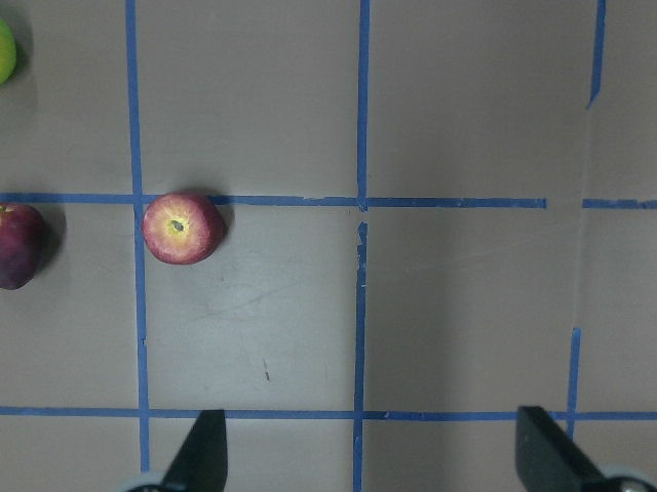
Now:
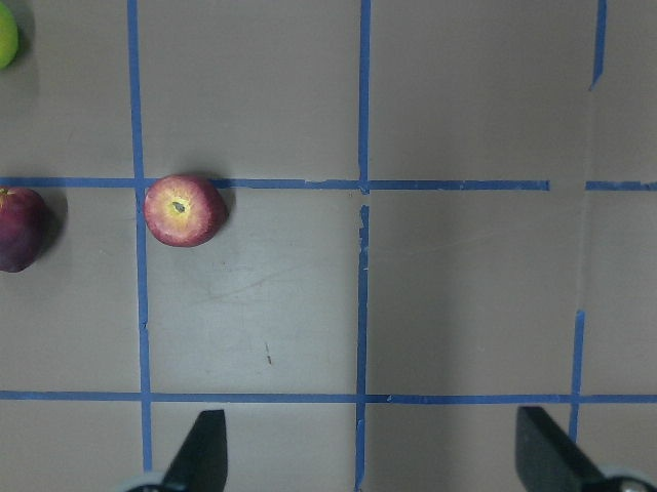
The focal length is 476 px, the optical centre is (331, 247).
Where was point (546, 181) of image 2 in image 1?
[543, 199]
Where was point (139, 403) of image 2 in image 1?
[137, 419]
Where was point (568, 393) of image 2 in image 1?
[563, 410]
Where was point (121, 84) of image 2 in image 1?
[120, 101]
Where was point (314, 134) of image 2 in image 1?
[313, 152]
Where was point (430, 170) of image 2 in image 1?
[428, 188]
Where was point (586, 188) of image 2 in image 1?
[583, 206]
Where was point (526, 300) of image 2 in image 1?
[523, 317]
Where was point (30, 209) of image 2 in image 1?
[28, 226]
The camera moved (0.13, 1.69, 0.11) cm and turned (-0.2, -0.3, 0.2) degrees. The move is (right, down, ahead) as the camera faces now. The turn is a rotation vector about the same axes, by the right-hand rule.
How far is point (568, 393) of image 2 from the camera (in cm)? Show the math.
Match in image 1: (563, 410)
Lens distortion: small
Corrected for the turn = (563, 410) rotated by (0.2, 0.3, -0.2) degrees = (566, 408)
Disparity in y = 408 - 393 = 15 px
Pixels from centre = 408 - 247 = 161 px
Depth = (focal length * move down - pixels from centre * move ahead) / disparity = (476 * 1.69 - 161 * 0.11) / 15 = (804.44 - 17.71) / 15 = 786.73 / 15 = 52.4 cm
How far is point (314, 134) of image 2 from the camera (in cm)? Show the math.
Match in image 1: (313, 152)
Lens distortion: small
Corrected for the turn = (313, 152) rotated by (0.2, 0.3, -0.2) degrees = (315, 150)
Disparity in y = 150 - 134 = 16 px
Pixels from centre = 150 - 247 = -97 px
Depth = (focal length * move down - pixels from centre * move ahead) / disparity = (476 * 1.69 - (-97) * 0.11) / 16 = (804.44 - (-10.67)) / 16 = 815.11 / 16 = 50.9 cm
